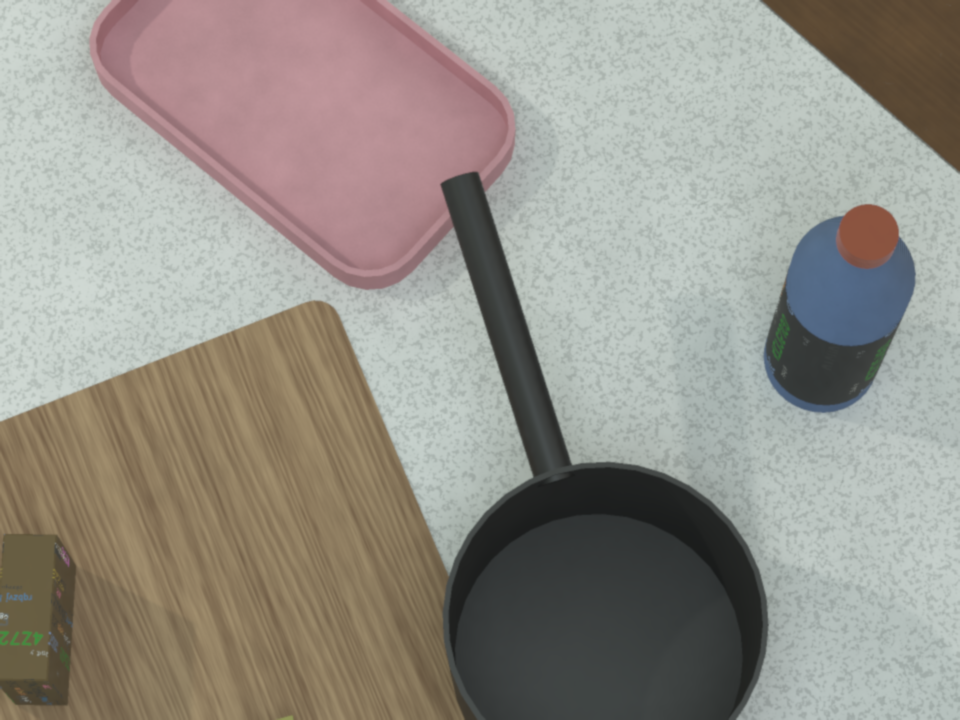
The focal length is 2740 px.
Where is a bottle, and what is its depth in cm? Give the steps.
Pixel: (839, 309)
Opposite edges: (783, 284), (896, 329)
Apparent size = √((896 − 783)² + (329 − 284)²) = 122 px
Real size ≈ 6.4 cm
Distance = focal length × real size ÷ apparent size = 2740 × 6.4 ÷ 122 = 143.7 cm
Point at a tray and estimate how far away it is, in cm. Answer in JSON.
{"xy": [313, 117], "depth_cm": 161.3}
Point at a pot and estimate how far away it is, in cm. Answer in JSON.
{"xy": [589, 560], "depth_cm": 153.0}
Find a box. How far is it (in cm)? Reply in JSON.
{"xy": [36, 619], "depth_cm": 145.0}
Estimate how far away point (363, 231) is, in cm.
159.1
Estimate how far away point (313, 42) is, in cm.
162.8
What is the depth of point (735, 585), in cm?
149.3
